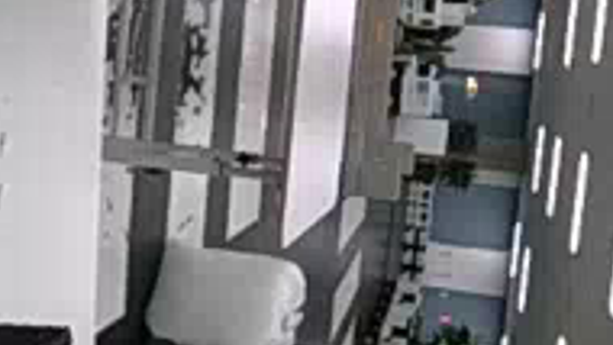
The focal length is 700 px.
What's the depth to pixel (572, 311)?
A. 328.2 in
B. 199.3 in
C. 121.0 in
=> A.
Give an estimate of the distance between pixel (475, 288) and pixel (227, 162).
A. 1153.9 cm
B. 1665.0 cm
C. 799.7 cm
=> A.
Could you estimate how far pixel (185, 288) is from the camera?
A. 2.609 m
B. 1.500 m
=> A.
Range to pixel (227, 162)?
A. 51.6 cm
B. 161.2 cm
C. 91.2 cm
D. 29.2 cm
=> B.
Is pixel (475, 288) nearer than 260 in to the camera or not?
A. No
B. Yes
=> A.
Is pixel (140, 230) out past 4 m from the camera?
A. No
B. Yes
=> A.
